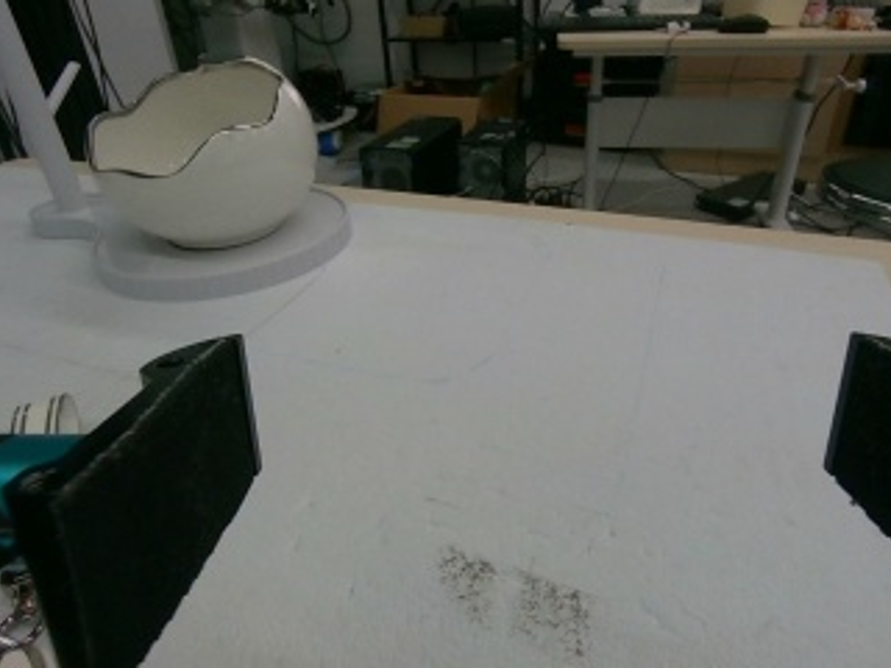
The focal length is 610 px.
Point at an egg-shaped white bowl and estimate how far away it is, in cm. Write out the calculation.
Location: (204, 154)
Edges: (100, 189), (314, 128)
Apparent size = sqrt((314 - 100)**2 + (189 - 128)**2) = 223 px
True size ~ 12.8 cm
Depth = focal length * true size / apparent size = 610 * 12.8 / 223 = 35.0 cm
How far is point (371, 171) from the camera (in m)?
1.71
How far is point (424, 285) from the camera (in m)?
0.36
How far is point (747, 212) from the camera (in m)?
2.01
